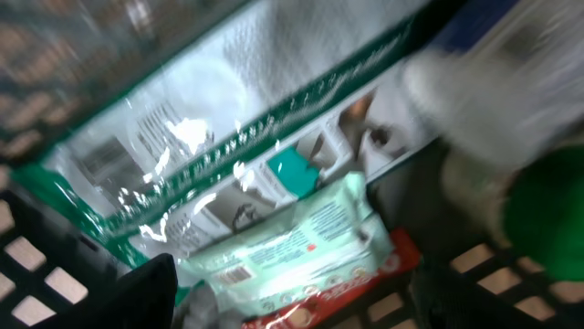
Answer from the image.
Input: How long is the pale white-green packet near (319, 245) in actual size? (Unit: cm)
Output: 13.2 centimeters
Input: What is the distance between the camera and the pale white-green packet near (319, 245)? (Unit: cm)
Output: 19.1 centimeters
